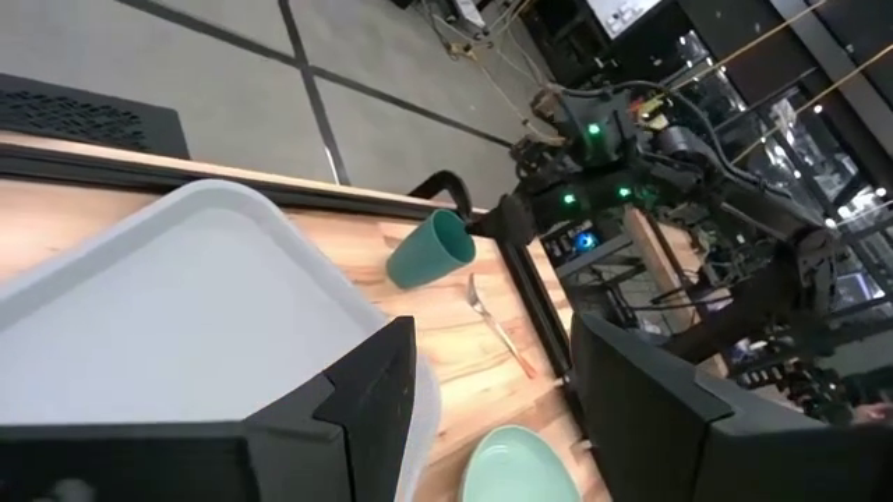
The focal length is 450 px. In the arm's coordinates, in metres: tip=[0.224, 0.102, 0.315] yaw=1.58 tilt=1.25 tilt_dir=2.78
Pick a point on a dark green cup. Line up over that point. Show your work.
Dark green cup: at (436, 250)
Going straight down, the gripper lands: below the image
Gap right in the image: about 0.203 m
Gap up in the image: about 0.312 m
Image right, in the arm's axes = (cos(yaw), sin(yaw)) = (cos(1.58), sin(1.58)) = (-0.009, 1.000)
Image up, in the arm's axes = (-sin(yaw), cos(yaw)) = (-1.000, -0.009)
Move = gap right * image right + gap up * image up = 0.203 * (-0.009, 1.000) + 0.312 * (-1.000, -0.009) = (-0.314, 0.200) m
Target = tip + move = (0.224, 0.102) + (-0.314, 0.200) = (-0.090, 0.302) m
Length of the move = sqrt((-0.314)^2 + 0.200^2) = 0.372 m
Lined up already (within 0.02 m)? 0.372 >= 0.02, so no
